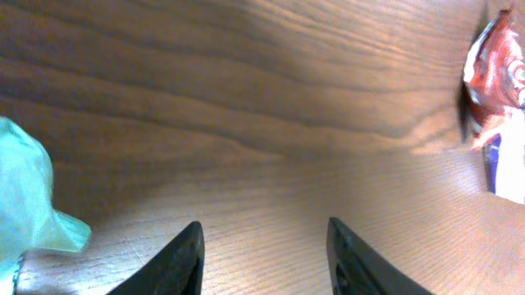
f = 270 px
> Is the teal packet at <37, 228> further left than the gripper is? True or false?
true
